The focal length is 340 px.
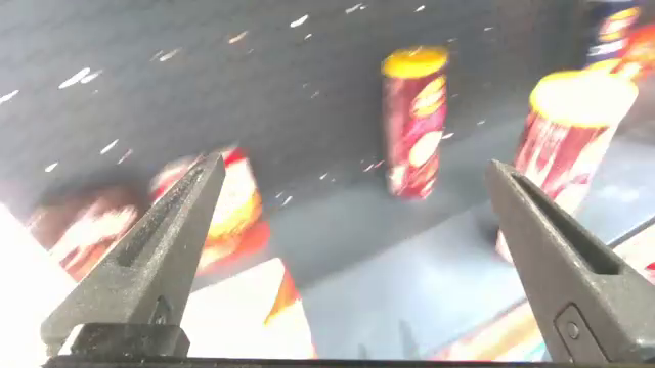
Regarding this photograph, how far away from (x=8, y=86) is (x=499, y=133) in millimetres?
710

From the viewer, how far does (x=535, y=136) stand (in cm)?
31.1

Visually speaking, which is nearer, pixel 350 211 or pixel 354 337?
pixel 354 337

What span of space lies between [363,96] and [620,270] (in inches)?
17.40

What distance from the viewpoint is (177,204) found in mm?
90

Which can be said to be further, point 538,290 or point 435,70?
point 435,70

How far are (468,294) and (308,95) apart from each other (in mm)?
309

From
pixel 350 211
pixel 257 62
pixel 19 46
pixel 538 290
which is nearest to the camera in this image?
pixel 538 290

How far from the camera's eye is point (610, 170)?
55.6 cm

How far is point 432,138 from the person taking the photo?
468 millimetres

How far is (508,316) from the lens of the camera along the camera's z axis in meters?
0.354

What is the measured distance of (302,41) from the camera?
401 mm

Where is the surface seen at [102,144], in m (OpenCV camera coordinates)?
(-0.242, -0.048, 0.355)

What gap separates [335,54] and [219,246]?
0.289 meters

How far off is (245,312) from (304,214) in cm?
30.3

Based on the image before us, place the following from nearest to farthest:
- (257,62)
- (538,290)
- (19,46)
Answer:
1. (538,290)
2. (19,46)
3. (257,62)

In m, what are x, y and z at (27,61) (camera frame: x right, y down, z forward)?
(-0.269, -0.114, 0.294)

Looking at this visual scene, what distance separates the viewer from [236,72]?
38.3cm

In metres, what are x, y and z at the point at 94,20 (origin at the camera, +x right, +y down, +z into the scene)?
(-0.213, -0.153, 0.301)

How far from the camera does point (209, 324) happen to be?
20.4cm

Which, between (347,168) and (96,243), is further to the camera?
(347,168)

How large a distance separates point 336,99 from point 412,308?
0.285 metres

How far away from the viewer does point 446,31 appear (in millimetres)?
503
